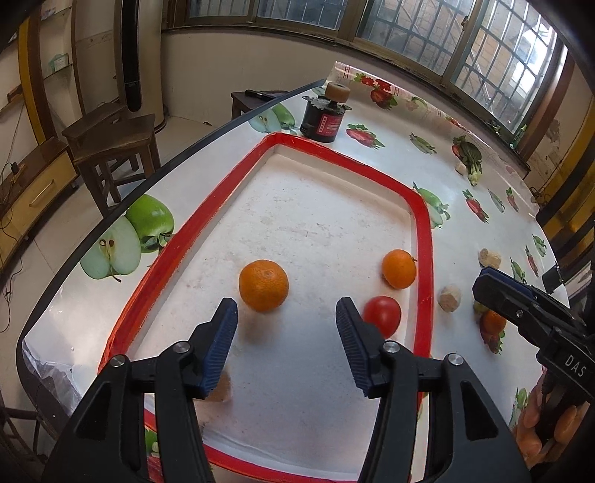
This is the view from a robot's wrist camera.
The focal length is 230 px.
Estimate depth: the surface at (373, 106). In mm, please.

Approx. 479 mm

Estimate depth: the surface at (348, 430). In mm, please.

Approx. 119 mm

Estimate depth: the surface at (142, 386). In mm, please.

Approx. 61 mm

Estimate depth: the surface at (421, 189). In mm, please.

Approx. 308 mm

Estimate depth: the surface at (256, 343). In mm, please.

Approx. 147 mm

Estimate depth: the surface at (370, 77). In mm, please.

Approx. 398 mm

